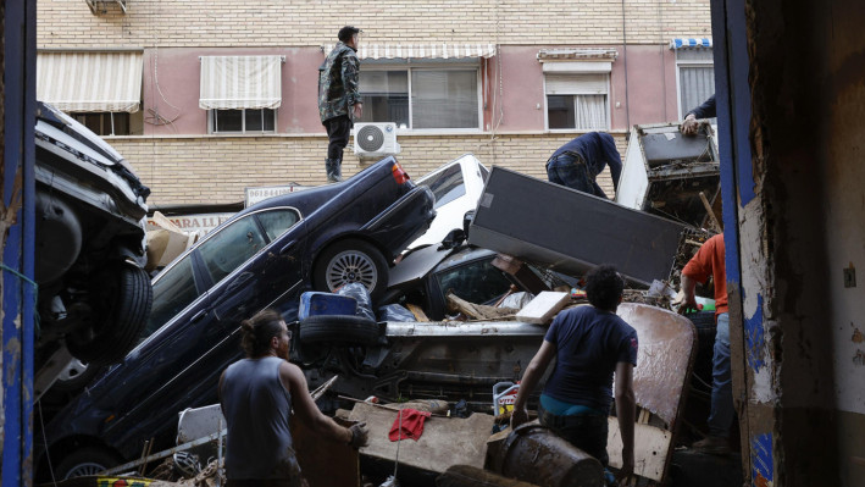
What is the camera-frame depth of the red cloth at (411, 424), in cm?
653.5
